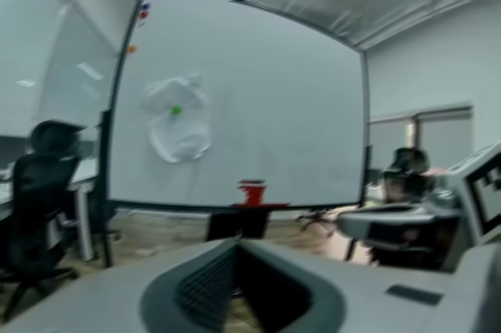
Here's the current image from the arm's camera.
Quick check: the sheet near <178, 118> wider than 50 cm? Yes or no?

no

